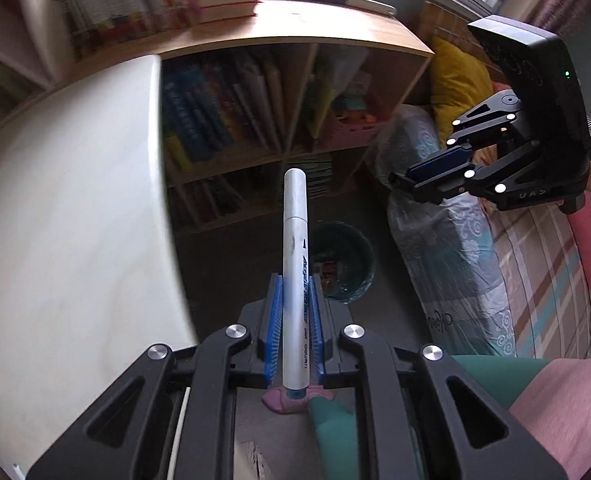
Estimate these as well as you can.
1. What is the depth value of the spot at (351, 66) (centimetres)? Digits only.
44.7
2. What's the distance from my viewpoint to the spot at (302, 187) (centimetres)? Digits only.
15.1
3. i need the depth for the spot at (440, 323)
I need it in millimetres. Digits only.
772
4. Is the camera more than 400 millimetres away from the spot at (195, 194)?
Yes
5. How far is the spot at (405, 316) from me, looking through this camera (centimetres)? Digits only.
97.4
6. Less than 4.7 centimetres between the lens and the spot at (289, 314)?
No
